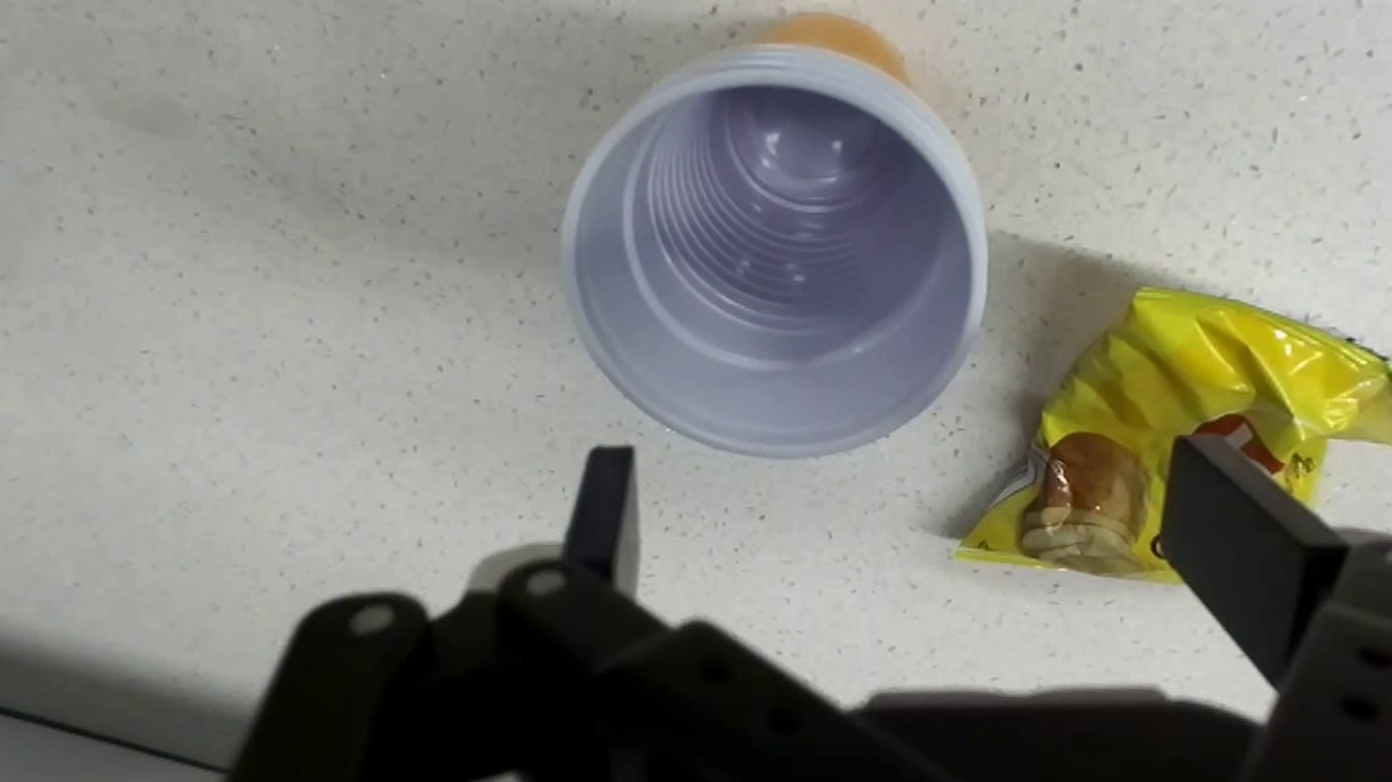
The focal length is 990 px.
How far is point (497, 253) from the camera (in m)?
0.372
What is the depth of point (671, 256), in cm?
26.1
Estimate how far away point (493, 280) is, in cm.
37.8
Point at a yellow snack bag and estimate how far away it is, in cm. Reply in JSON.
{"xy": [1208, 365], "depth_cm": 27.7}
